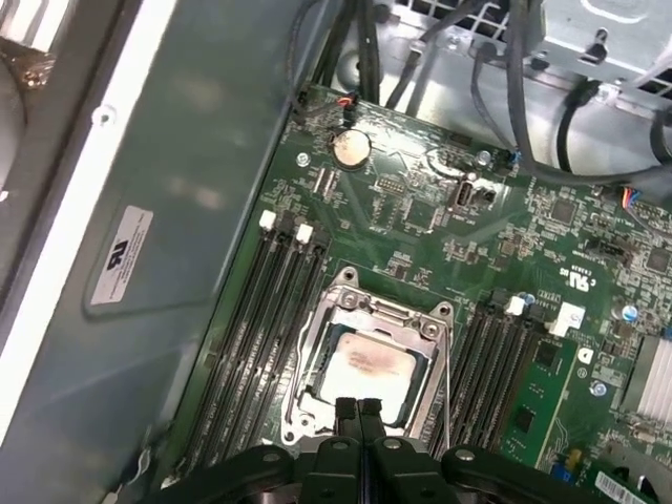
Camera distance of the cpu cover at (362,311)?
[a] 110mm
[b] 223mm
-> [b] 223mm
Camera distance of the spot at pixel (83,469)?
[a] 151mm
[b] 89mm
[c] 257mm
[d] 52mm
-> [a] 151mm
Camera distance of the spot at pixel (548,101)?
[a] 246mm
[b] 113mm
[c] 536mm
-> [a] 246mm
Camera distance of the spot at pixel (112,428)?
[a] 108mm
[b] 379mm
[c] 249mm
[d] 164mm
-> [d] 164mm
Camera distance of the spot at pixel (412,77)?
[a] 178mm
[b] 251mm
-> [b] 251mm
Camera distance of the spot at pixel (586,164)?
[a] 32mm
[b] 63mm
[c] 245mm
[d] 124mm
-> [c] 245mm
